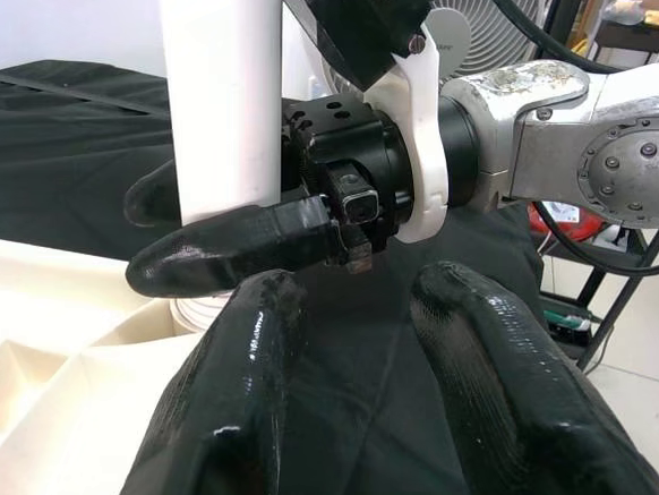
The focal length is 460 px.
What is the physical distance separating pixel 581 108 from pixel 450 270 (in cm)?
12.2

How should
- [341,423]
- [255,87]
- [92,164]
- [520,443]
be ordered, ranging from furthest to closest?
[92,164] → [341,423] → [255,87] → [520,443]

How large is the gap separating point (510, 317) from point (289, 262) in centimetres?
8.6

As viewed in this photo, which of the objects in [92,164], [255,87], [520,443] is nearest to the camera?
[520,443]

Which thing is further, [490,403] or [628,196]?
[628,196]

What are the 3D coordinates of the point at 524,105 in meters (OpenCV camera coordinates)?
(0.072, -0.053, 0.175)

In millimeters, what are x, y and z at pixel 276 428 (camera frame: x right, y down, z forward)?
(-8, 26, 66)

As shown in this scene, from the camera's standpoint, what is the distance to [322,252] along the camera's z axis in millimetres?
149

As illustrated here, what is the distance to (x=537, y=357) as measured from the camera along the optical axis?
63mm

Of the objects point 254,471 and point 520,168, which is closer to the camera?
point 254,471

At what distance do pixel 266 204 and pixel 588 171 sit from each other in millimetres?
121

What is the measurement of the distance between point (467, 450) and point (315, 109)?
13.3cm

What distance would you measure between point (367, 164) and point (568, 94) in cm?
8.2

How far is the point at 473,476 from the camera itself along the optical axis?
69 millimetres

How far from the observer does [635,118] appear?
0.535 ft

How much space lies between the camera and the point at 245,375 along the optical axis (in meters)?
0.06

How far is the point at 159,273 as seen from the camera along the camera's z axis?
0.459ft

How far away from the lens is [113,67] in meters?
0.62

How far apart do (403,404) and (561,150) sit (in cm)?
12.6

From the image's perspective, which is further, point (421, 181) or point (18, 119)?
point (18, 119)

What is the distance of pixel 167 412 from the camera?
0.200 feet

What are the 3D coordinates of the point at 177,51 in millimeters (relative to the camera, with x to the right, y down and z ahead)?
(-45, -57, 136)

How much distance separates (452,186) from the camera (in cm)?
18.2
